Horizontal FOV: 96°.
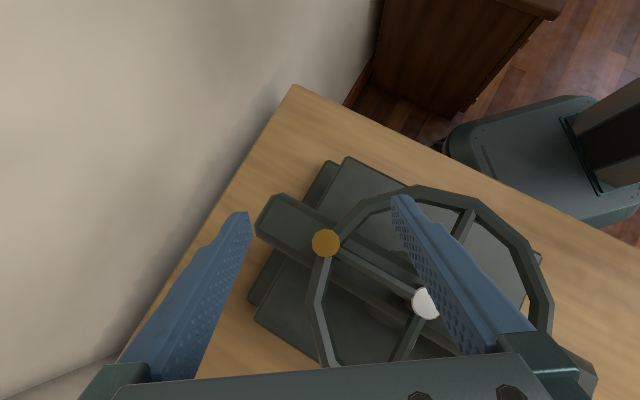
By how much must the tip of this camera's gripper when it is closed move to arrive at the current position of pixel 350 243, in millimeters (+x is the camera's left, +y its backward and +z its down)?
(-33, -146, 37)

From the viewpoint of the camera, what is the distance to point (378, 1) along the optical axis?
3.202 ft

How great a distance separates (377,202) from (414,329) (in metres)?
0.114

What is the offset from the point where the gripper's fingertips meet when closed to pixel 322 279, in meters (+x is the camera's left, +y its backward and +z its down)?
(-0.002, -0.094, 0.062)

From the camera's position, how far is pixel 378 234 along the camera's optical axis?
1.319 feet

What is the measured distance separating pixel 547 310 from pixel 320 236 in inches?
8.00

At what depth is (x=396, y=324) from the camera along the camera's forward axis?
0.375 m

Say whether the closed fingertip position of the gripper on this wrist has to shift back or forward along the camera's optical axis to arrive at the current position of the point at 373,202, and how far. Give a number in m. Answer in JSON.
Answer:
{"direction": "forward", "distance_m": 0.104}

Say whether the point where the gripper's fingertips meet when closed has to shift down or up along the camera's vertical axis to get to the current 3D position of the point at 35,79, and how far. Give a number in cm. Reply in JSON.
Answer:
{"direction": "up", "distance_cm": 11.1}

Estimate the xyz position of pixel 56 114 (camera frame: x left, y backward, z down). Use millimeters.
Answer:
(248, -273, -80)

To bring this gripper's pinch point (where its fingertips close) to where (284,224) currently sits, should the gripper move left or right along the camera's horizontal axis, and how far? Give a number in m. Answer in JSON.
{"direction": "left", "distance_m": 0.040}

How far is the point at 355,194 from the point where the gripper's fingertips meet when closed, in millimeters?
253

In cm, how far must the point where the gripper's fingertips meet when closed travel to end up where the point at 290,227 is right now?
15.8

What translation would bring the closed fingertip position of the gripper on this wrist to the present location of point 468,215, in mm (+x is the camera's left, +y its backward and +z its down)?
(-136, -99, 5)

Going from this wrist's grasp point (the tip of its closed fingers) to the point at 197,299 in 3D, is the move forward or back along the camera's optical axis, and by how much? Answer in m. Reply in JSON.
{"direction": "back", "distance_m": 0.070}

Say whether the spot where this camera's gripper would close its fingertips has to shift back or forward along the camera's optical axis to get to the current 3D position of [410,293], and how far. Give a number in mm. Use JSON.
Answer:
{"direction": "forward", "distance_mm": 88}

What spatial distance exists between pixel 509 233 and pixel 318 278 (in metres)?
0.175

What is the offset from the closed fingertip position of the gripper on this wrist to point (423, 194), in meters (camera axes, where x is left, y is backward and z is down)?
(-0.097, -0.103, -0.015)

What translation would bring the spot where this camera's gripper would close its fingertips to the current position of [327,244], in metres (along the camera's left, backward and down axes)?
(-0.006, -0.053, 0.024)

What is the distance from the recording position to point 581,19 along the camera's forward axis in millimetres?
1338
